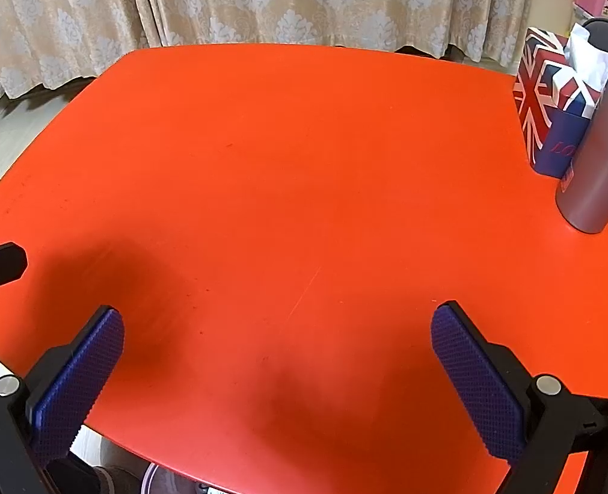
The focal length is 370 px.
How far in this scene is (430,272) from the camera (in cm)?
27.1

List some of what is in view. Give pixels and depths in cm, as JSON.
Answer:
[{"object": "red table", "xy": [306, 188], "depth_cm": 32.5}]

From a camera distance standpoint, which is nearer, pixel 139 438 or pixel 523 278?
pixel 139 438

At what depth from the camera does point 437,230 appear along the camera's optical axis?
292mm

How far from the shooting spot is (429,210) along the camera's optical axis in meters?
0.304

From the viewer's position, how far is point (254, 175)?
1.107 feet

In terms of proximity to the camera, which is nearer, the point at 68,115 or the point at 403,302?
the point at 403,302

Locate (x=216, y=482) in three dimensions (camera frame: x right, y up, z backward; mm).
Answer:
(-50, -148, -192)

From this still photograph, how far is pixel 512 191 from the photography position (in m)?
0.311

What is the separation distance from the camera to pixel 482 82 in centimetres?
41.6

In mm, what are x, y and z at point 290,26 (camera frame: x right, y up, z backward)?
(-35, 707, -1040)

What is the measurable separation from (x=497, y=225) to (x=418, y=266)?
8.8cm

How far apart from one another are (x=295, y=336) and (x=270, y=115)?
251 millimetres

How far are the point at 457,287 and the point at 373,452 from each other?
133mm

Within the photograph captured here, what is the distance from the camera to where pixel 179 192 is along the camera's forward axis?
330mm

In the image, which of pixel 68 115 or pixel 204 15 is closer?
pixel 68 115

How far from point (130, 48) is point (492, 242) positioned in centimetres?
129.1

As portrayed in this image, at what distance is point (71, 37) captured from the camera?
39.96 inches
